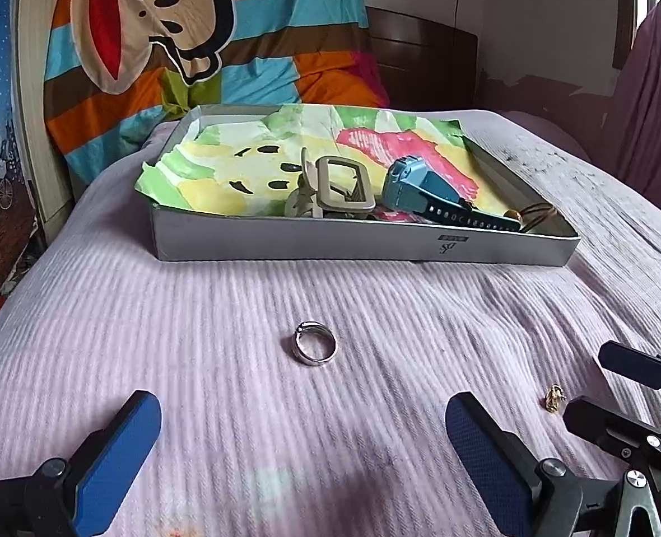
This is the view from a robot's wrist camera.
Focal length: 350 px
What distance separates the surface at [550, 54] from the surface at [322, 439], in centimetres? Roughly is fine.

166 centimetres

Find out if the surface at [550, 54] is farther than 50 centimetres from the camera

yep

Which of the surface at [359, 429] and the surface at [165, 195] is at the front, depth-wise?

the surface at [359, 429]

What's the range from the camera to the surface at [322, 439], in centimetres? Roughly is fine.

12 centimetres

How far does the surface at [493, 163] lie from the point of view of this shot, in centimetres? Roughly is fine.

38 centimetres

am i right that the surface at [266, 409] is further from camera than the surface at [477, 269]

nope

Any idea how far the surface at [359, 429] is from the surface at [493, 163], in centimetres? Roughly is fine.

37 centimetres

